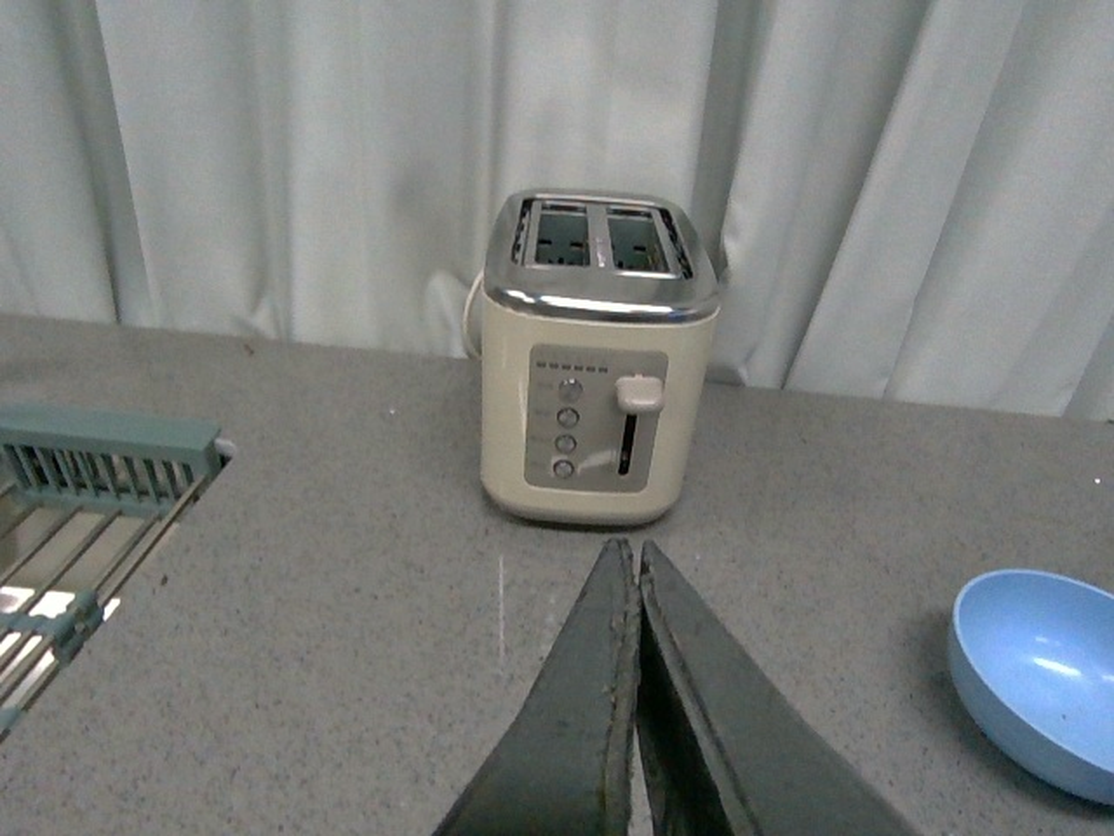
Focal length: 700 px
### In terms of depth, which comes first from the camera: the blue bowl or the dish rack?
The blue bowl

### Tell me the width of the cream toaster in the real world. Use mm. A rough figure will do.
142 mm

### The blue bowl at column 1031, row 643 to the cream toaster at column 554, row 312, how far in mm? A rough figure will do.
360 mm

